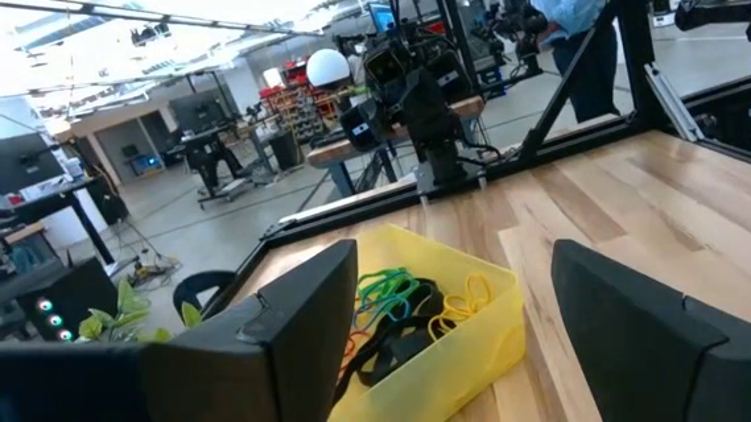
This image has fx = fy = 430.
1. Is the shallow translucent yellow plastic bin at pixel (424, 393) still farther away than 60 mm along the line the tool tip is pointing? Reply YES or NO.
YES
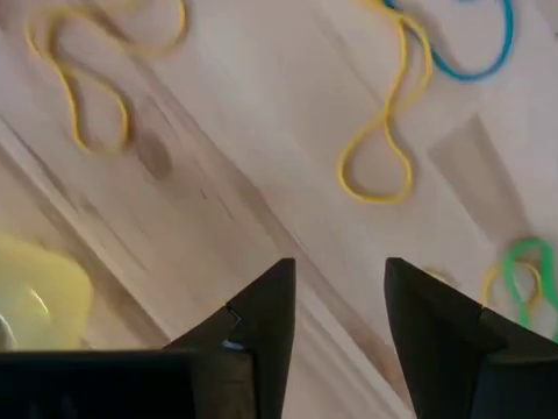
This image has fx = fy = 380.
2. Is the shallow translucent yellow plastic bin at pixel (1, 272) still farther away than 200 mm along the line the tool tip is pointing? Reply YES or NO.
NO
